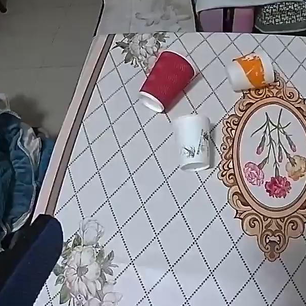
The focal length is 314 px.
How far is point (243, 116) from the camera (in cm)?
63.9
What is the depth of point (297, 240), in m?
0.498
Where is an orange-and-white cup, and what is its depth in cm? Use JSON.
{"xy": [250, 71], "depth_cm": 61.6}
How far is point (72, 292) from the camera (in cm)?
46.3
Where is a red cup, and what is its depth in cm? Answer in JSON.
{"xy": [167, 80], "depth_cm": 62.1}
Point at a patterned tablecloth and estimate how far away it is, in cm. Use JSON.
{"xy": [166, 237], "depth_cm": 51.7}
